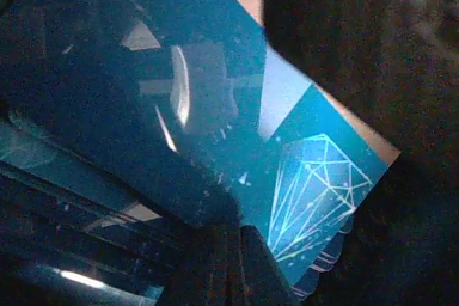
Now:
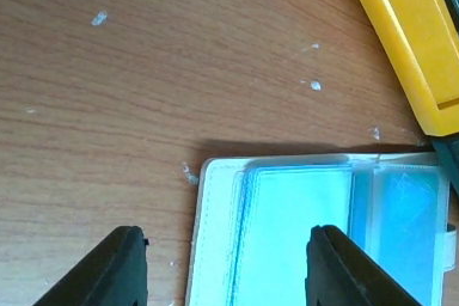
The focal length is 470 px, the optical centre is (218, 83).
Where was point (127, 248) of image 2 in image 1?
on the gripper
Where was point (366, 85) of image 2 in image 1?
out of view
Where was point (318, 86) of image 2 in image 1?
out of view
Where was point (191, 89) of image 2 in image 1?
out of view
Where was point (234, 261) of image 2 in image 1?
out of view
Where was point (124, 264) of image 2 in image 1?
on the gripper
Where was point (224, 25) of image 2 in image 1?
out of view
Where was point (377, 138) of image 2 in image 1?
out of view
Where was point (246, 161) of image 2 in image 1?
out of view
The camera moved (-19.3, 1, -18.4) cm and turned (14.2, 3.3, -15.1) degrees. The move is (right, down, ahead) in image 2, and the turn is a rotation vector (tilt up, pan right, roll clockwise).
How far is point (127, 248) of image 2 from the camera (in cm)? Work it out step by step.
In image 1: it moves with the camera, so can't triangulate
Depth ≈ 8.3 cm
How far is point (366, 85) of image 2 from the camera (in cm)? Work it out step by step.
In image 1: out of view, so can't triangulate
Depth ≈ 23.3 cm
